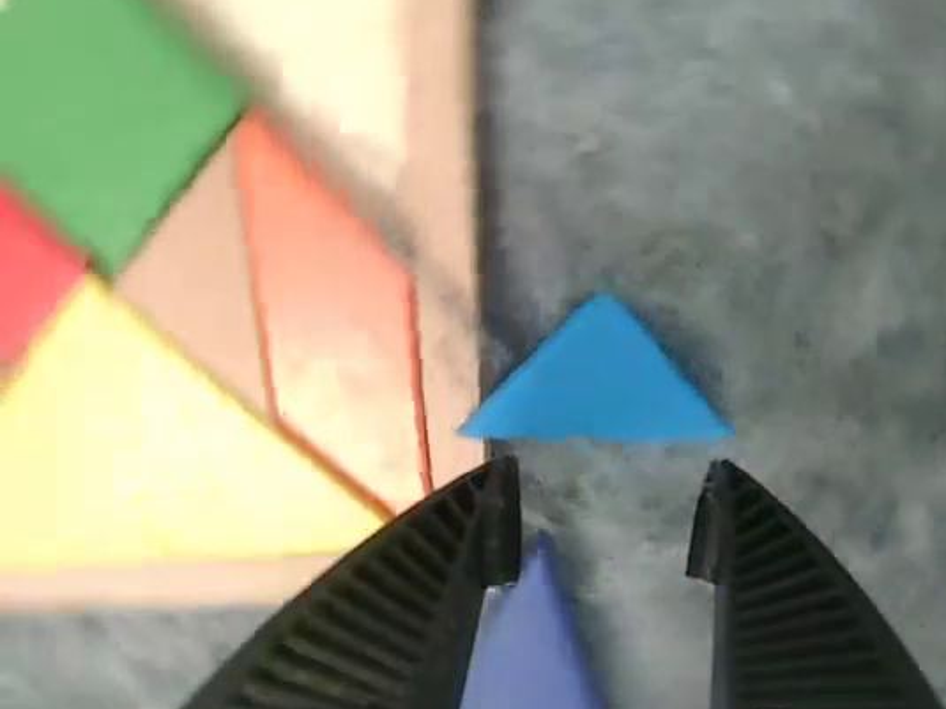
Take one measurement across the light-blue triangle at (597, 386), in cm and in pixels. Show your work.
Physical span ≈ 2.5 cm
Endpoints: (596, 438), (599, 295)
Apparent span = √((599 - 596)² + (438 - 295)²) = 143 px
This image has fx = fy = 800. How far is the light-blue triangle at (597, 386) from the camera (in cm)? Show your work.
Distance from the camera = focal length × physical span / apparent span = 800 × 2.5 / 143 = 14.0 cm
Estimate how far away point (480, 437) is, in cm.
13.8
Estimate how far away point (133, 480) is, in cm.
14.3
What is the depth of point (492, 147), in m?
0.136
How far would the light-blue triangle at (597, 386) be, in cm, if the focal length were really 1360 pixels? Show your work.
Distance from the camera = focal length × physical span / apparent span = 1360 × 2.5 / 143 = 23.8 cm
